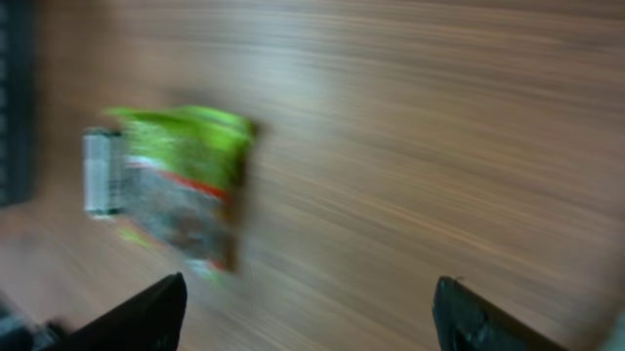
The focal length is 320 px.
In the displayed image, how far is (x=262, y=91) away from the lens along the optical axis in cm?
27.2

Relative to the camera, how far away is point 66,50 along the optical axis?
1.300 ft

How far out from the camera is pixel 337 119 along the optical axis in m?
0.244

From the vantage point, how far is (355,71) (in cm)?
23.3

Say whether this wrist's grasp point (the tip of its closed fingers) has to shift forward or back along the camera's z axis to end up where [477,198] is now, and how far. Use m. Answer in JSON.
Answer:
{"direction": "forward", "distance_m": 0.112}

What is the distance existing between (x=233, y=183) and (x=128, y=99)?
17.1 centimetres

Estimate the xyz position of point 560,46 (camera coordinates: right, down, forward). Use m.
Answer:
(0.142, -0.073, 0.178)

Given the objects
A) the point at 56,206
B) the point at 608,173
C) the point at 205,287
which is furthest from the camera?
the point at 56,206

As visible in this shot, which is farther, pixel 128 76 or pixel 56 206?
pixel 56 206

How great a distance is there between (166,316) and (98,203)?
1.074 ft

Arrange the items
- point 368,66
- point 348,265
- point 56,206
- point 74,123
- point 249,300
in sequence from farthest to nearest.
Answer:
1. point 56,206
2. point 74,123
3. point 249,300
4. point 348,265
5. point 368,66

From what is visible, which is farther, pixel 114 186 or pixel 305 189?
pixel 114 186

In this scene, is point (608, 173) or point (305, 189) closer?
point (608, 173)

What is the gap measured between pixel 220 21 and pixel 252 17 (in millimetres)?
36

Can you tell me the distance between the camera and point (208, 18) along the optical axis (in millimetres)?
289

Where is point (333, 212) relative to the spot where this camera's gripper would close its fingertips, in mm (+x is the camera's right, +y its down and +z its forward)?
(19, -5, 160)

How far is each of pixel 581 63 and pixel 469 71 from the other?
5.6cm

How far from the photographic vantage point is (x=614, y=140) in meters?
0.172

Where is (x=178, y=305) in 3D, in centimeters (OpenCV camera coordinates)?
(-3.8, 3.8, 9.1)

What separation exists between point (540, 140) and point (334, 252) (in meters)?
0.161

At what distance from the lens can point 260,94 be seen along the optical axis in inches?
10.75

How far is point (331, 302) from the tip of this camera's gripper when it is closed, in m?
0.186

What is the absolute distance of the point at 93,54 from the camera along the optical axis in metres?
0.373

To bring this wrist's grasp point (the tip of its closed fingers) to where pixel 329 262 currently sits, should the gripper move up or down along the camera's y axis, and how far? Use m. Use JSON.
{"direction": "down", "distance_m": 0.038}

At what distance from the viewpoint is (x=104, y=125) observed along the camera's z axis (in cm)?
37.9

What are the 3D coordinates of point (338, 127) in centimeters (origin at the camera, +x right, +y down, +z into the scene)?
(2.2, -3.7, 24.4)

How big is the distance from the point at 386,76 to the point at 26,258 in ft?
2.084
